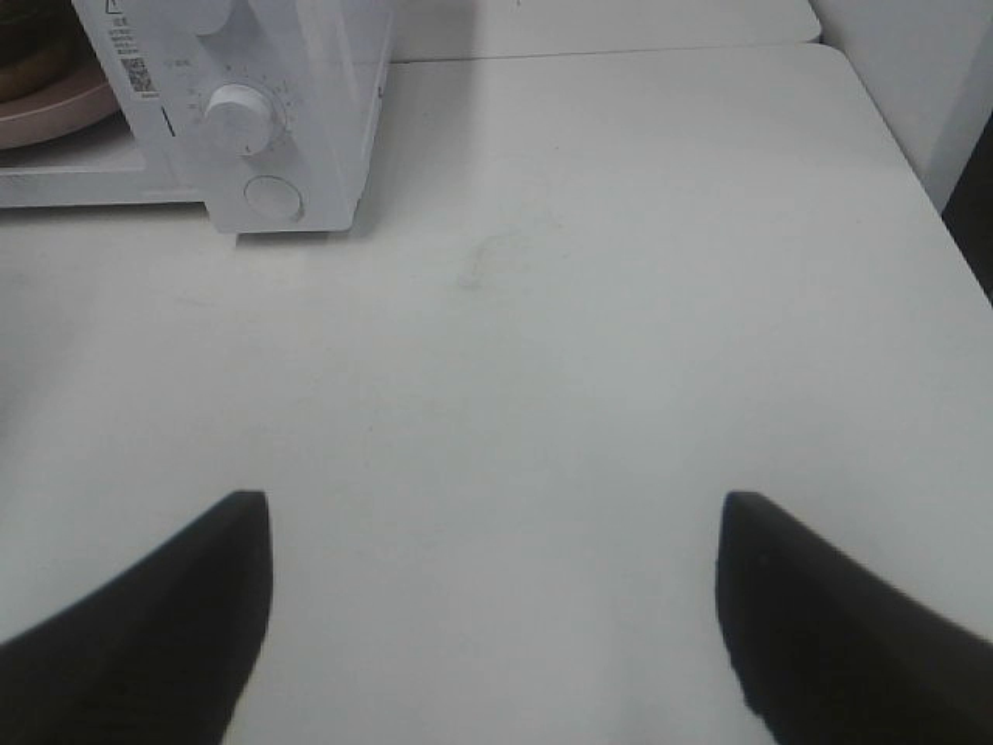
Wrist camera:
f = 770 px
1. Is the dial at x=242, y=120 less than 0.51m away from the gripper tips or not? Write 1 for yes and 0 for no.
1
